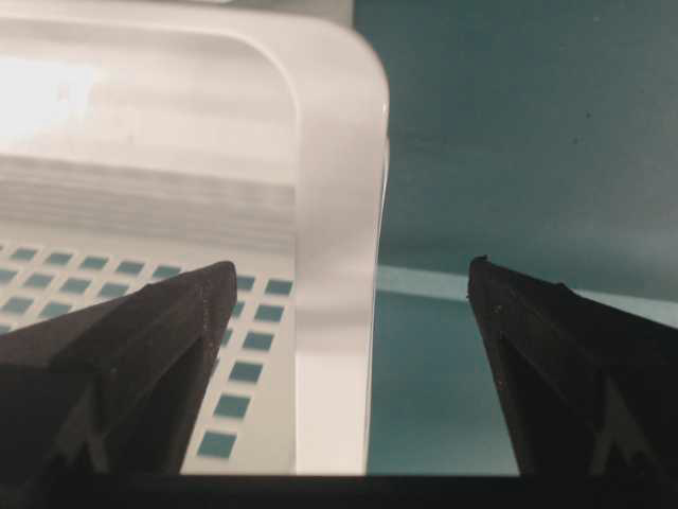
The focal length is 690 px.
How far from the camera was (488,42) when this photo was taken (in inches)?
9.02

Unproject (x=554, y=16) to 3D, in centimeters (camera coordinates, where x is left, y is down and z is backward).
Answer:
(-7.1, -8.0, -22.2)

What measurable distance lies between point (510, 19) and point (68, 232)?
0.629 ft

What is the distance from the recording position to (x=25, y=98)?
0.872 ft

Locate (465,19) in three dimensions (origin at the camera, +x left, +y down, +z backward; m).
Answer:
(-0.043, -0.081, -0.227)

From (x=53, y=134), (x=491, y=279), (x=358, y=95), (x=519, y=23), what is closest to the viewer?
(x=358, y=95)

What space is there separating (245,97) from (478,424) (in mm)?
179

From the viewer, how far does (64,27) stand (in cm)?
24.9

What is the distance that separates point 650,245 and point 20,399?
23.6 centimetres

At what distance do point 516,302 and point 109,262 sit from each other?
0.632 feet

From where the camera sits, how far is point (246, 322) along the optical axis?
9.79 inches

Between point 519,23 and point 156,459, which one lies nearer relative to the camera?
point 156,459

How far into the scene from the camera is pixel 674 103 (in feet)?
0.751

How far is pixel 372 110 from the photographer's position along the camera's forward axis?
0.121 meters

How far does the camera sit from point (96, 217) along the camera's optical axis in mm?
286

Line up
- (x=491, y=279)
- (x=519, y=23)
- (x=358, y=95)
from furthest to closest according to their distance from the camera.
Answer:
(x=519, y=23) > (x=491, y=279) > (x=358, y=95)

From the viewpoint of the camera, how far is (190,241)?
0.932ft

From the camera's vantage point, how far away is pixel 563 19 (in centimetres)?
22.1

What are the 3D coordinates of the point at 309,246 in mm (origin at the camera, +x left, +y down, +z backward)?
(5, -4, -139)

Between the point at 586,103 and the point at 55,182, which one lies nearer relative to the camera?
the point at 586,103

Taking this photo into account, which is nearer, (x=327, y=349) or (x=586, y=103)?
(x=327, y=349)

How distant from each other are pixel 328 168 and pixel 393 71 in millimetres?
123

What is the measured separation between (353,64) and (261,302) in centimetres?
15.1
